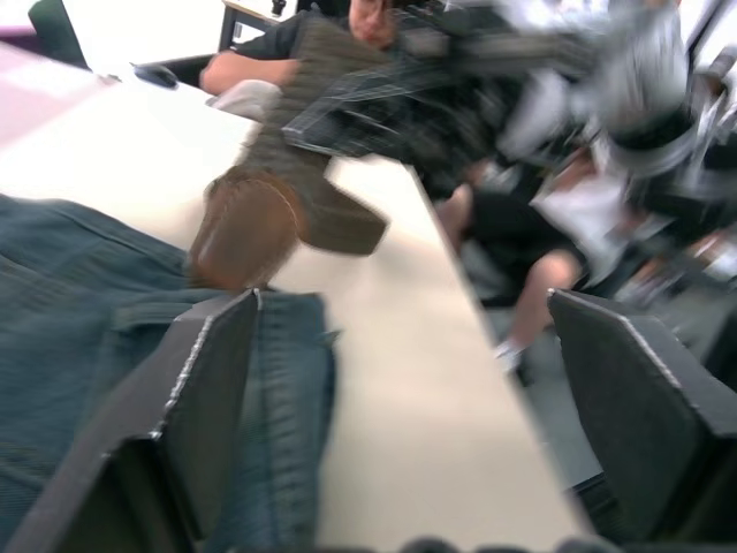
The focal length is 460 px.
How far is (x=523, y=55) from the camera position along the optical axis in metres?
0.168

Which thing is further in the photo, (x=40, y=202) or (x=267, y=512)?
(x=40, y=202)

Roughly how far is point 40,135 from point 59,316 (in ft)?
0.775

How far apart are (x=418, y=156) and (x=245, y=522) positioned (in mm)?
151

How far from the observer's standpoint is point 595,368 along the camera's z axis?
0.270 feet

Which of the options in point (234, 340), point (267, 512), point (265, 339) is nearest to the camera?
point (234, 340)

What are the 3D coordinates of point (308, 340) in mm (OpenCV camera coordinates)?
(-34, 36, 253)

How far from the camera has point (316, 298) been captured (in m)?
0.292

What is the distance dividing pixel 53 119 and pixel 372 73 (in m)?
0.368

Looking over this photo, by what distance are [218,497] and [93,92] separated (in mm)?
536

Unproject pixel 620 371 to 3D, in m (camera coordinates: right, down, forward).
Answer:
(0.042, 0.016, 0.075)

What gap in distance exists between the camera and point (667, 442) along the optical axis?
0.064 m

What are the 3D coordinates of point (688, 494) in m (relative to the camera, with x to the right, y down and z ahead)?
(0.044, 0.030, 0.062)

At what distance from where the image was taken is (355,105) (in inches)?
6.35

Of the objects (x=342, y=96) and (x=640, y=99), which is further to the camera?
(x=640, y=99)

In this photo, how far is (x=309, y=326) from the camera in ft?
0.867

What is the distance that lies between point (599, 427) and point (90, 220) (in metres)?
0.301

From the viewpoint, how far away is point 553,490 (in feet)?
0.764

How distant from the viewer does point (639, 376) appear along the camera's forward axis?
7.0 centimetres

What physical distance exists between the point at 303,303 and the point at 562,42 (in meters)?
0.190

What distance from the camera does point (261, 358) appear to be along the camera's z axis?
0.227 meters

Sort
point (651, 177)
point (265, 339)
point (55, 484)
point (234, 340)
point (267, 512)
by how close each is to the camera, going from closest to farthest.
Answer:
point (55, 484) → point (234, 340) → point (267, 512) → point (265, 339) → point (651, 177)

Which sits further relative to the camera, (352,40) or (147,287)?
(147,287)
